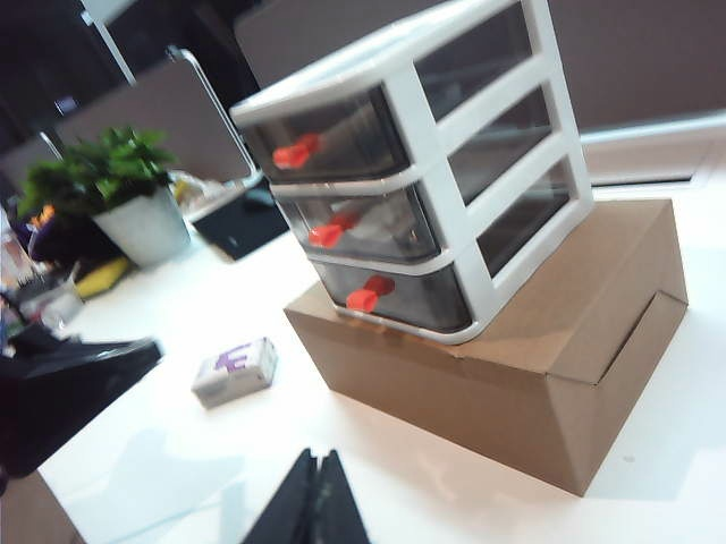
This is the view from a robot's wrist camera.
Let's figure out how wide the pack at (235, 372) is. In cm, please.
approx. 5.0 cm
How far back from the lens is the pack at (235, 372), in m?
approx. 0.494 m
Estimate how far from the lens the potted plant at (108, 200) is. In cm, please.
approx. 92.4 cm
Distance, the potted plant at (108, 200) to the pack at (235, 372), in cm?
approx. 59.0 cm
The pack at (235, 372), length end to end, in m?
approx. 0.088 m
